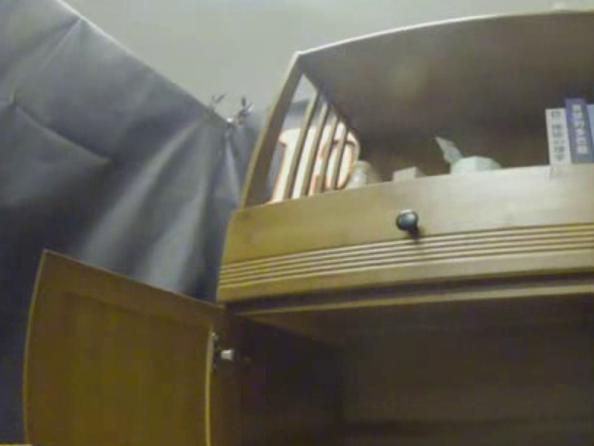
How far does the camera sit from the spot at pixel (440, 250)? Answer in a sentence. Seen from the camera, the spot at pixel (440, 250) lies at a depth of 49.4 cm.
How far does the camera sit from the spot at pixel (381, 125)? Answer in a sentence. Seen from the camera, the spot at pixel (381, 125) lies at a depth of 108.1 cm.
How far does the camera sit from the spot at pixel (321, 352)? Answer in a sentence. Seen from the camera, the spot at pixel (321, 352) lies at a depth of 81.9 cm.
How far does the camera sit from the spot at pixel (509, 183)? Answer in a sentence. Seen from the camera, the spot at pixel (509, 183) lies at a depth of 49.7 cm.
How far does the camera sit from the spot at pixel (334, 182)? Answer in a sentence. Seen from the camera, the spot at pixel (334, 182) lies at a depth of 103.3 cm.
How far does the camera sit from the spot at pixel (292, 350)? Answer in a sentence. Seen from the camera, the spot at pixel (292, 350) lies at a depth of 73.9 cm.
